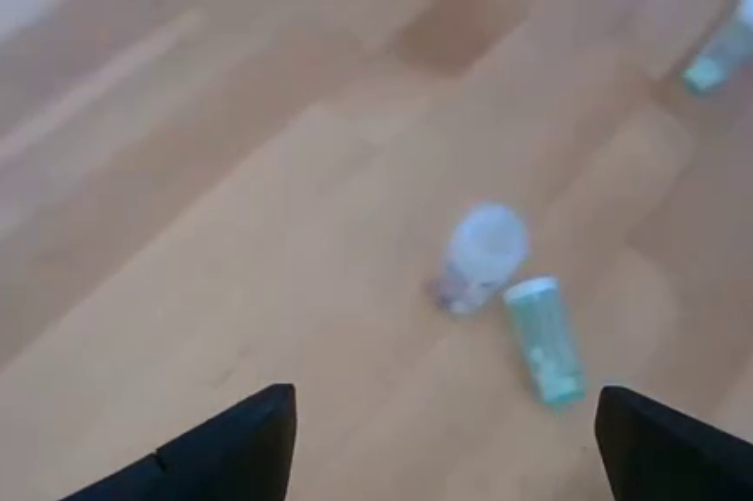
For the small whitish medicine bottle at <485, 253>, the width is 32 mm.
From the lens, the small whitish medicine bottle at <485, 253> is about 243 mm away.
